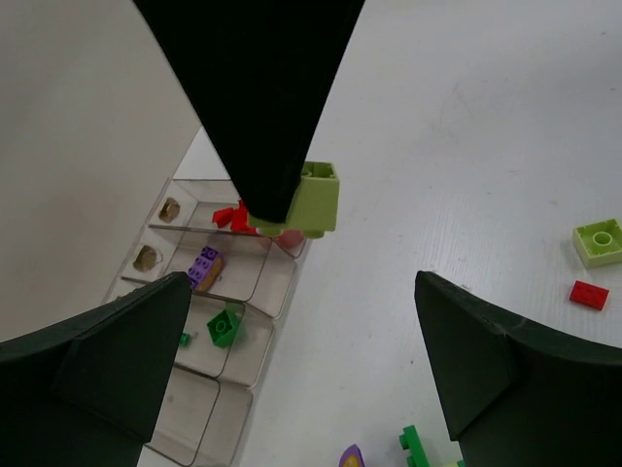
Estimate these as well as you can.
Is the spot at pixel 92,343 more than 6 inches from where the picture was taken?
nope
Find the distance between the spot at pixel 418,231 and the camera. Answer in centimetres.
around 41.5 centimetres
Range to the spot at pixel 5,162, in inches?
around 18.0 inches
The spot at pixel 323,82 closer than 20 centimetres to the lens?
yep
